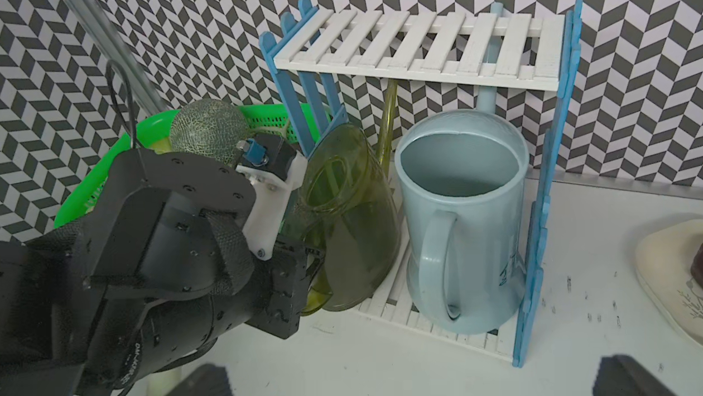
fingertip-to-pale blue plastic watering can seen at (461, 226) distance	21.9 centimetres
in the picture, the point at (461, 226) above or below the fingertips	above
